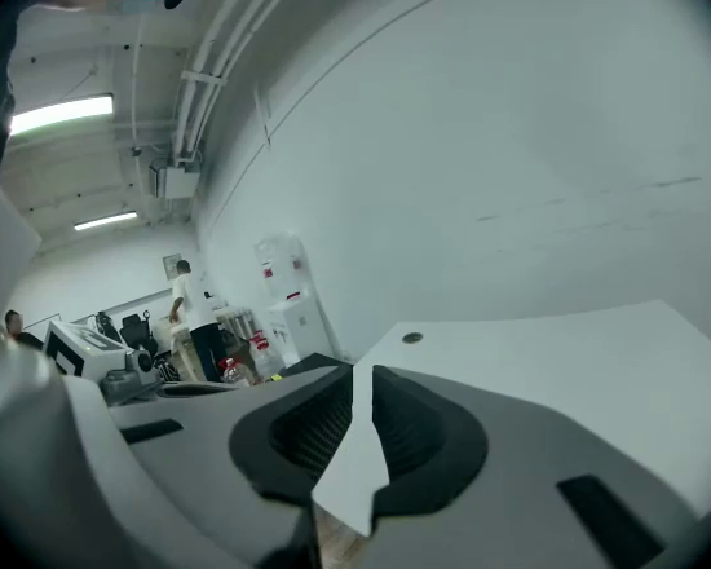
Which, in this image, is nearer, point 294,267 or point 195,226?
point 294,267

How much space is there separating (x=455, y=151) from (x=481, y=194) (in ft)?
0.624

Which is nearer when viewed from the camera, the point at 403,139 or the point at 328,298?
the point at 403,139

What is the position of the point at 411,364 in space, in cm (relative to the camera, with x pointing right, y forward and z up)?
(14.7, 49.1, -21.2)

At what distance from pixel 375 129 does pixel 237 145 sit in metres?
1.730

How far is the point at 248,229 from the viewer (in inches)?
72.28

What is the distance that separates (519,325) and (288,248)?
132.0cm

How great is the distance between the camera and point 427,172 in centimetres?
68.0

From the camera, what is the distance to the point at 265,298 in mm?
2031

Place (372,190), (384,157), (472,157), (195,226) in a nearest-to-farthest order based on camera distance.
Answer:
(472,157), (384,157), (372,190), (195,226)

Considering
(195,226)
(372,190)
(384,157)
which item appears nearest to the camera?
(384,157)

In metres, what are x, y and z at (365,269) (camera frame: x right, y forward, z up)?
(0.052, 1.046, 0.080)

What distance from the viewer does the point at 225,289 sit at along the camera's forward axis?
3143mm

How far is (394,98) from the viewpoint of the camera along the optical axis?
62.8cm

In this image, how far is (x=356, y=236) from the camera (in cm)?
101.1

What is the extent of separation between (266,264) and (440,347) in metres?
1.161

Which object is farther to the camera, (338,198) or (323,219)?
(323,219)

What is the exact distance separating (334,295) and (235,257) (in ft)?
5.906

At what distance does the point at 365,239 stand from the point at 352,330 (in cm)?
61.2

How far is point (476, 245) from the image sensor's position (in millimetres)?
661

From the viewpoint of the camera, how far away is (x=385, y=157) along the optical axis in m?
0.762

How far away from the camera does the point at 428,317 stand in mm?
895

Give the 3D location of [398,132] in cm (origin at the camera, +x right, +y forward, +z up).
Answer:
(18.2, 68.4, 64.7)
